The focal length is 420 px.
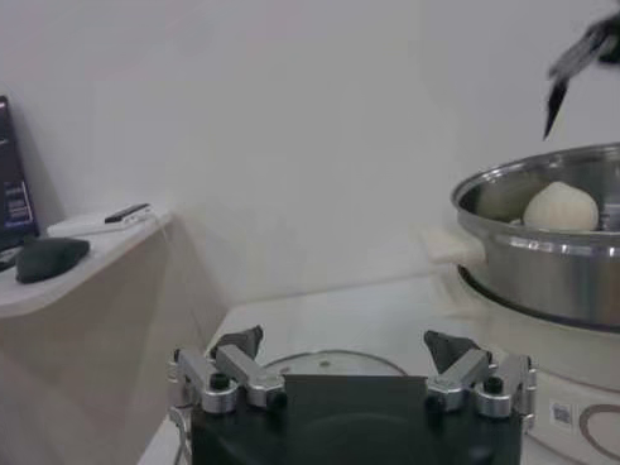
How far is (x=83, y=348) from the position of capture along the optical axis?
903mm

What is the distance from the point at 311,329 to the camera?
0.670 metres

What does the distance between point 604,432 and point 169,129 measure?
724 mm

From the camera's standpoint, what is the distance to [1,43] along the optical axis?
0.736 meters

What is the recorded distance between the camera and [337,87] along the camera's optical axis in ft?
2.227

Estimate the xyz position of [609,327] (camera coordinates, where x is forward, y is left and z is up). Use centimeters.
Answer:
(28.0, -21.1, -6.7)

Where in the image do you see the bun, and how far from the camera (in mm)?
(566, 205), 436 mm

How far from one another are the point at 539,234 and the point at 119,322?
2.709ft

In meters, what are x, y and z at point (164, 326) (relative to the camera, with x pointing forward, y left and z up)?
(0.862, 0.296, -0.192)

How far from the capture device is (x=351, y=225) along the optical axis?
0.743 m

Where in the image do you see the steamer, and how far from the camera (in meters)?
[606, 272], 0.270 meters

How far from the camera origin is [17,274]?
0.522 m

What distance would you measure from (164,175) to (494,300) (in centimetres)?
61.2

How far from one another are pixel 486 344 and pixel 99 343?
2.624ft

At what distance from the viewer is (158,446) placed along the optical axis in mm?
512

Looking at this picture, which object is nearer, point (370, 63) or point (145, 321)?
point (370, 63)

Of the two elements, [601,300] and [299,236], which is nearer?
[601,300]

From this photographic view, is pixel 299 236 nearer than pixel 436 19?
No

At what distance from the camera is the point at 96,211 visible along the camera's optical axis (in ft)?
2.622
